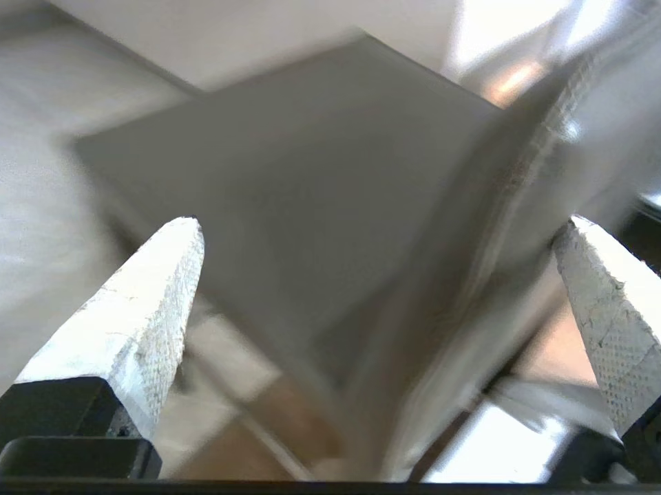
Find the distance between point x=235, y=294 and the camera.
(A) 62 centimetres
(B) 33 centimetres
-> (B)
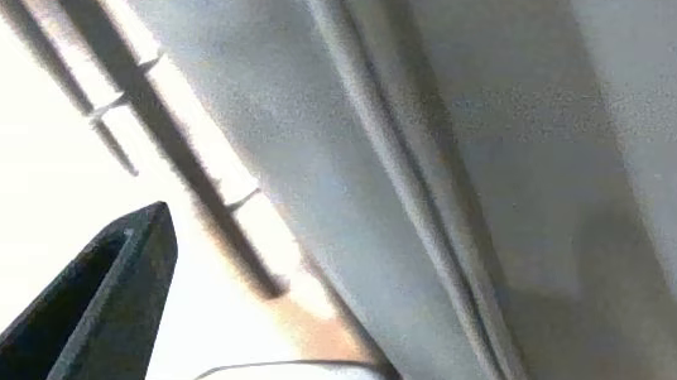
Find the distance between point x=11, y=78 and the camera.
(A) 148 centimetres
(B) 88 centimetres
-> (A)
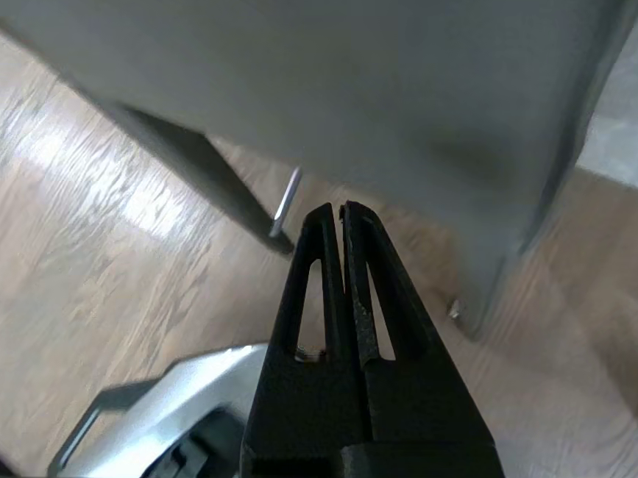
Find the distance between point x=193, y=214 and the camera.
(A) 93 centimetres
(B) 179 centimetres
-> (A)
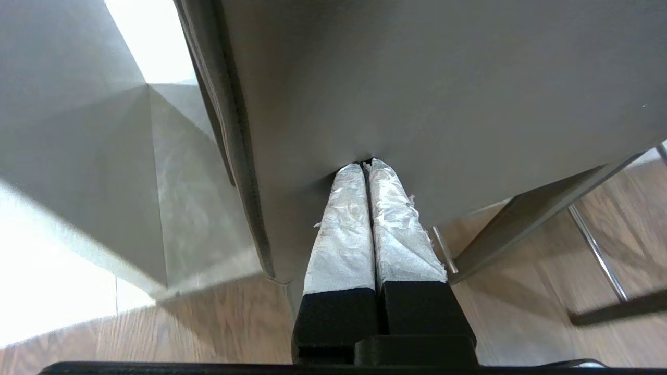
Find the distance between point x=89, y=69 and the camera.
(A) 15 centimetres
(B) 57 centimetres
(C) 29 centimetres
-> (B)
